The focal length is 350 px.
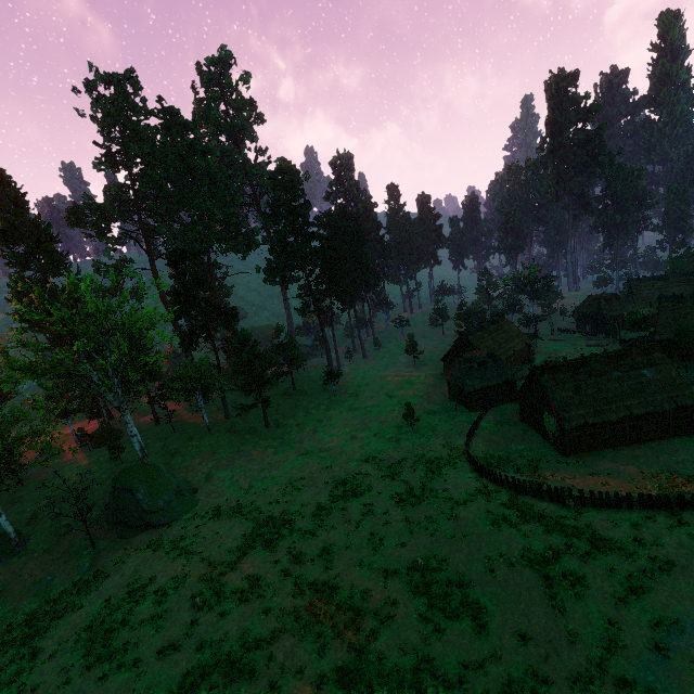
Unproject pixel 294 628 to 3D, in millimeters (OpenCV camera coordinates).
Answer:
(-3036, 16244, 20031)

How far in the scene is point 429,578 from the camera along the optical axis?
2161 centimetres

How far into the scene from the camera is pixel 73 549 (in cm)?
3117

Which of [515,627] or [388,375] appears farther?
[388,375]

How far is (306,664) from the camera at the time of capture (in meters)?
18.0

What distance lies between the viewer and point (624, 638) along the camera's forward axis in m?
15.6

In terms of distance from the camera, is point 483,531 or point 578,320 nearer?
point 483,531

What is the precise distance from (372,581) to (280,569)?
22.1 ft

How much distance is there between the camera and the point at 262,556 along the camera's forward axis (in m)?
26.0

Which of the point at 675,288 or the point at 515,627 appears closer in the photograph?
the point at 515,627

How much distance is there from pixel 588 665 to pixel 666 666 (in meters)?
2.89

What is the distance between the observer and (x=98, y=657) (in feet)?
66.8

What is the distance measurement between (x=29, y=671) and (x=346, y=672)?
19207 mm

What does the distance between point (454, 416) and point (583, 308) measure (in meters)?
41.4

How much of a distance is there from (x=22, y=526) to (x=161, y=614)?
23.5m

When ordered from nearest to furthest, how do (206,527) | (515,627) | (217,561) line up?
(515,627)
(217,561)
(206,527)

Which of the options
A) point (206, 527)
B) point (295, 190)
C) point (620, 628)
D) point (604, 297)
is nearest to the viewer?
point (620, 628)

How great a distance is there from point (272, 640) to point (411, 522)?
472 inches

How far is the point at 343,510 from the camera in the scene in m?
30.1

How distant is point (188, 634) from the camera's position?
2077 centimetres

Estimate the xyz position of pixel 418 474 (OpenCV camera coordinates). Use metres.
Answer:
(6.68, 11.99, 32.66)

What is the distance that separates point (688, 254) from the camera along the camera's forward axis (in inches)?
2776

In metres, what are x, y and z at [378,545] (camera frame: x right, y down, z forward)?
(2.31, 14.35, 25.03)
